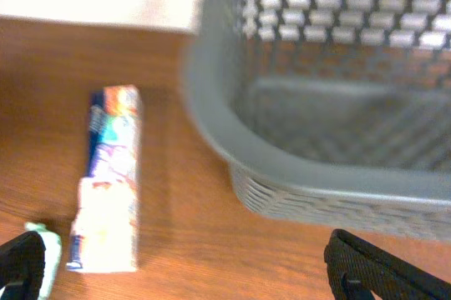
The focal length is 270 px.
real length of the long colourful tissue pack seen at <105, 223>: 0.266 m
object width the long colourful tissue pack seen at <105, 223>: 0.075 m
the long colourful tissue pack seen at <105, 223> range from camera: 0.335 m
